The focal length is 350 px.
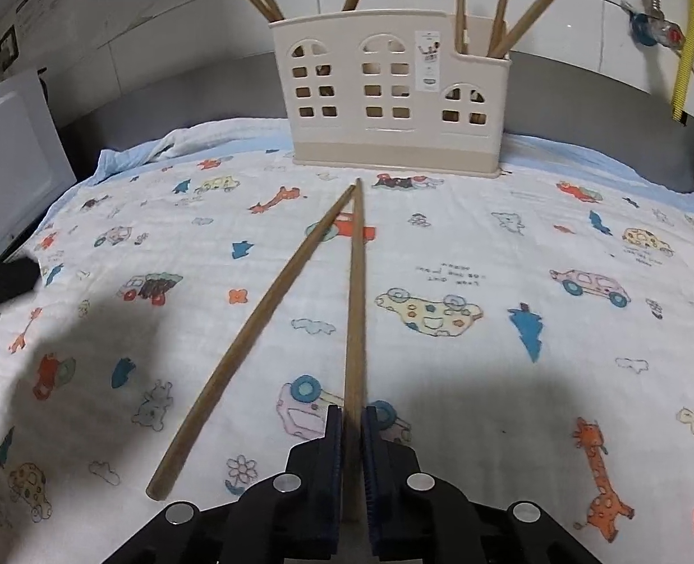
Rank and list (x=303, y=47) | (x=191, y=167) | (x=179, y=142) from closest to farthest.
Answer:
(x=303, y=47), (x=191, y=167), (x=179, y=142)

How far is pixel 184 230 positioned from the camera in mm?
251

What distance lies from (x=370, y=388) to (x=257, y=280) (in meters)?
0.095

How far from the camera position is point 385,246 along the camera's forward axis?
207 millimetres

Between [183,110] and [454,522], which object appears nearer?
[454,522]

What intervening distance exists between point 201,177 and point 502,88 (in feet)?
0.968

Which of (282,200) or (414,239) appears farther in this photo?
(282,200)

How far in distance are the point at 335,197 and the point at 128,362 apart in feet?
0.600

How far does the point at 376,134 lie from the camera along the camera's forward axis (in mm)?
277

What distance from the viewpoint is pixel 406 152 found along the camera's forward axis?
0.920 ft

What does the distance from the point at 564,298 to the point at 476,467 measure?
0.110 meters

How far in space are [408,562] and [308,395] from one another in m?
0.077

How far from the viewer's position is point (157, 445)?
12.1 cm

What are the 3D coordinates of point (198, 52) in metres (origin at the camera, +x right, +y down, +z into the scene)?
(-0.196, -0.320, 0.362)

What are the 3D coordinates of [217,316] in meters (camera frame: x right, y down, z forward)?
(-0.069, 0.017, 0.175)

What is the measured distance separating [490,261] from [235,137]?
33.8cm

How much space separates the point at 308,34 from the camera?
0.747ft

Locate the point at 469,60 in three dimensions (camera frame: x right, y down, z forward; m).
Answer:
(0.091, -0.172, 0.213)

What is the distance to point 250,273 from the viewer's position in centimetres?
20.0

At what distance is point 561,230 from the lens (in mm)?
212

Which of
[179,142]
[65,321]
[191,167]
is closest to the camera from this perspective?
[65,321]

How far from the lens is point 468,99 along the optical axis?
236mm
